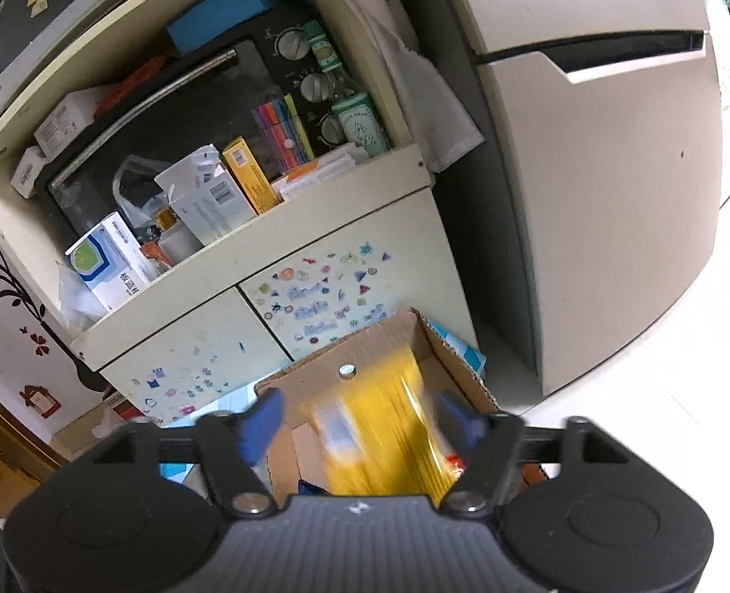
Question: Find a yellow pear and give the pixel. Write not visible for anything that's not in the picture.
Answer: not visible

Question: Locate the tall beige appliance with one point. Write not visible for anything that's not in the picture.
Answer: (607, 201)

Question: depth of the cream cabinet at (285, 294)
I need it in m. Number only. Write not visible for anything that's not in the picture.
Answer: 0.449

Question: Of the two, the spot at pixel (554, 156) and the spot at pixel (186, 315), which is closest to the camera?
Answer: spot at pixel (554, 156)

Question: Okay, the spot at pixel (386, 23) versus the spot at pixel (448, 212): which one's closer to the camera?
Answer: spot at pixel (386, 23)

